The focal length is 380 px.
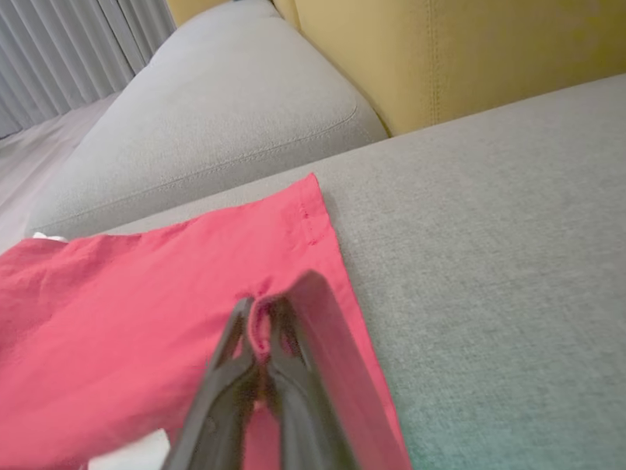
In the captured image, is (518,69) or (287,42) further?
(287,42)

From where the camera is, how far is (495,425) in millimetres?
129

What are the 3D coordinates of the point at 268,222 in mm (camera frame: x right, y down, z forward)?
(-29, -8, 249)

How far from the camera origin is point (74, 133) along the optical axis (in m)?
2.528

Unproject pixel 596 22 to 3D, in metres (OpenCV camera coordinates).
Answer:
(0.272, -0.204, 0.423)

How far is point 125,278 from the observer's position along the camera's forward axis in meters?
0.239

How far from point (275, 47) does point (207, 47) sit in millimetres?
349

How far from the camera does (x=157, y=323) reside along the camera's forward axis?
0.194 meters

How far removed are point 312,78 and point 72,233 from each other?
430 mm

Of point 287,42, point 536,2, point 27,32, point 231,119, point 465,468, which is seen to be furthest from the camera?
point 27,32

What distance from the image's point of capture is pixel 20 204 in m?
1.667

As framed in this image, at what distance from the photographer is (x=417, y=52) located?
1.486 feet

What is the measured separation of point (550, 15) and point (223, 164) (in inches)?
14.65

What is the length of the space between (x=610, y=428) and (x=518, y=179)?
0.489ft

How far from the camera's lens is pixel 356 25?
60.0 centimetres

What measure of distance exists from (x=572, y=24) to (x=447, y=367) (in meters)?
0.421

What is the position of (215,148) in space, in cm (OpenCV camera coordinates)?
(-13.1, -11.6, 51.8)

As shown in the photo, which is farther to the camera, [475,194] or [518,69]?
[518,69]

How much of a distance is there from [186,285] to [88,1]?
3.729 metres

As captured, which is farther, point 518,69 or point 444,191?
point 518,69

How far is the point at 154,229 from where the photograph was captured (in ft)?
0.918

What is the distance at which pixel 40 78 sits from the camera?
3133mm

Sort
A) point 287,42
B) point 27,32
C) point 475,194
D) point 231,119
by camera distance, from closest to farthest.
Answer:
1. point 475,194
2. point 231,119
3. point 287,42
4. point 27,32
